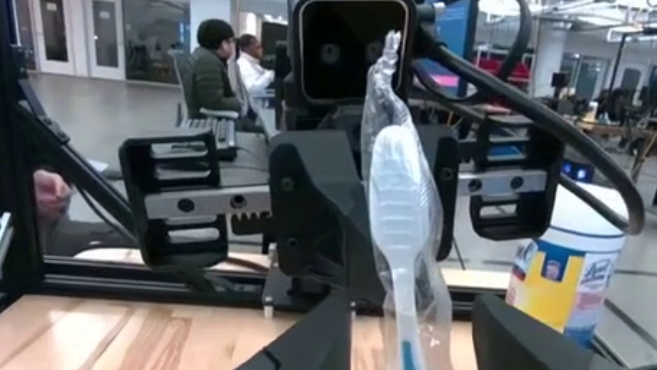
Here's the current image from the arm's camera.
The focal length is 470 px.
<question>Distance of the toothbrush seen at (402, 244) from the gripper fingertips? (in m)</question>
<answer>0.016</answer>
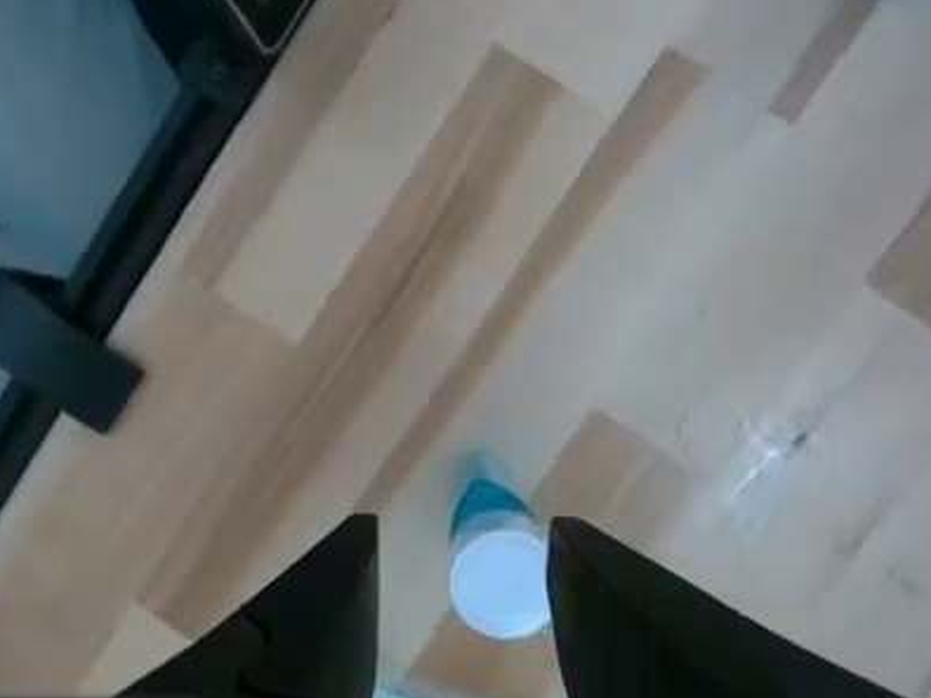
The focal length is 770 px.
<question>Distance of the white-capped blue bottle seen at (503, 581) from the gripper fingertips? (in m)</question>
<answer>0.045</answer>
